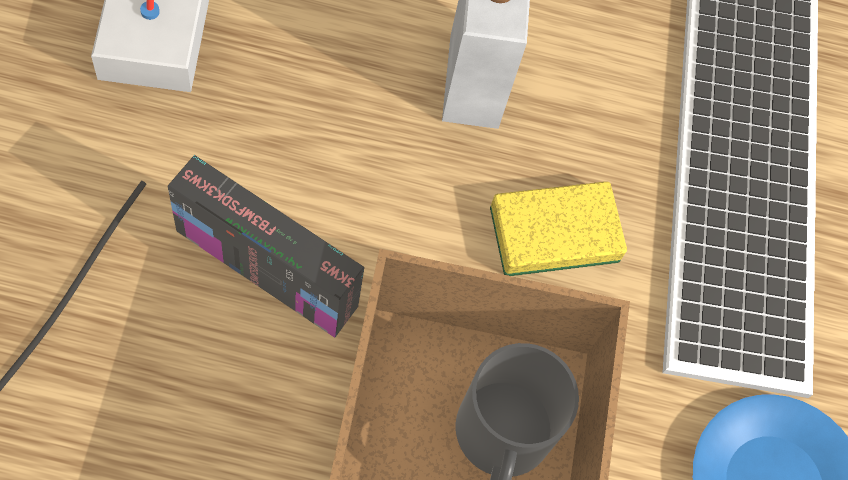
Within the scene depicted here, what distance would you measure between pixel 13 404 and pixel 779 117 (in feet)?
2.409

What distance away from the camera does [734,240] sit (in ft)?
3.644

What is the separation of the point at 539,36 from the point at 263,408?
45.2cm

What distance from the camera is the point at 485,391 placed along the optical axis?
3.414ft

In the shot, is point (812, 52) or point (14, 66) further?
point (812, 52)

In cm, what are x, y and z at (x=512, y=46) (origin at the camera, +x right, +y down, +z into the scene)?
(7.3, -16.0, 102.0)

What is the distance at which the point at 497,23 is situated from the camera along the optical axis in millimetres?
1016

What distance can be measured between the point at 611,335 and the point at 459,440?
0.155 metres

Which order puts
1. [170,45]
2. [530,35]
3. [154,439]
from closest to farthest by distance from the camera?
1. [154,439]
2. [170,45]
3. [530,35]

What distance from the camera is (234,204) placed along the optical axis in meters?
0.991

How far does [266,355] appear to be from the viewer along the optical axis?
1.041 m

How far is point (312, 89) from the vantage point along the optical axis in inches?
45.14

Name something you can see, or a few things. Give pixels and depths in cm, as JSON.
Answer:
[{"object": "sponge", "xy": [557, 228], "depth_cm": 108.7}, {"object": "keyboard", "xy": [745, 197], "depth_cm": 112.9}]

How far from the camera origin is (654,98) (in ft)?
3.876

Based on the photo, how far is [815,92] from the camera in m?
1.187

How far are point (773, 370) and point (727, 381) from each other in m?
0.041

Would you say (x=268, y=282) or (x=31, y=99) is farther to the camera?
(x=31, y=99)

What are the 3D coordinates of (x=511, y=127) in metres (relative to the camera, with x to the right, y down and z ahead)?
(0.082, -0.105, 1.153)
